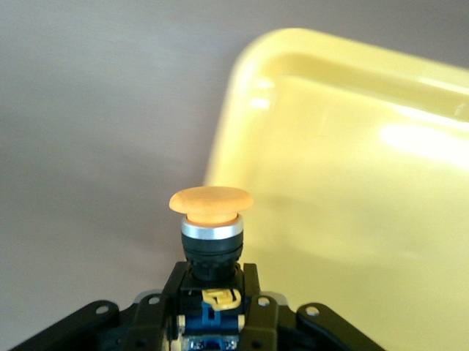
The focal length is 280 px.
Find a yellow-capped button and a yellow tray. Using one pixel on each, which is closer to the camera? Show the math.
Yellow-capped button: pixel (209, 206), depth ~ 12.6 cm
Yellow tray: pixel (344, 133), depth ~ 21.2 cm
Depths: 12.6 < 21.2
Answer: yellow-capped button
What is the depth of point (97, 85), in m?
0.220
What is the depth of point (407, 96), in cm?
20.0
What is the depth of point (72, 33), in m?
0.214
